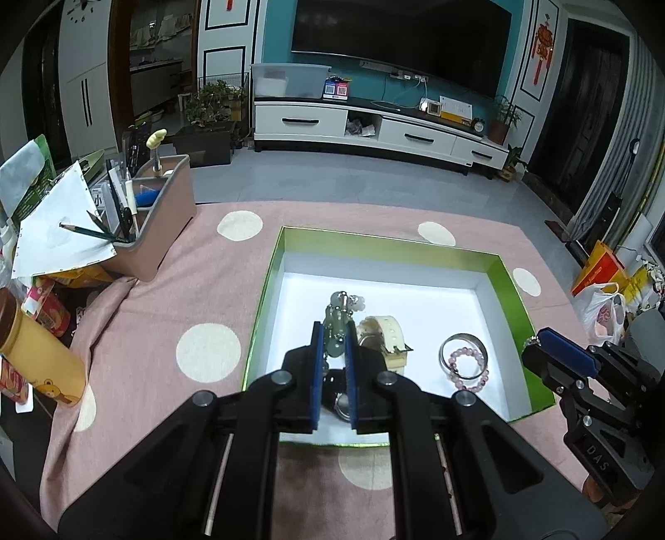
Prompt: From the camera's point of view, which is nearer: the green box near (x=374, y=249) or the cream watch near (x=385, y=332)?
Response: the cream watch

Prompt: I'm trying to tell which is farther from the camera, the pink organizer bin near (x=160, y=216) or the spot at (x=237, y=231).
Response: the spot at (x=237, y=231)

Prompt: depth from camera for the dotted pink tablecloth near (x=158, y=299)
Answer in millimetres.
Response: 259 mm

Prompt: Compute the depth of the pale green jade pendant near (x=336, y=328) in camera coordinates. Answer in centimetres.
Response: 12.3 cm

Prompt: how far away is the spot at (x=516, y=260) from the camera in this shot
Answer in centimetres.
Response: 40.5 cm

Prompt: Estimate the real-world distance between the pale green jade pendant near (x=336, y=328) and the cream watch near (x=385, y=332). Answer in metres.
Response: 0.093 m

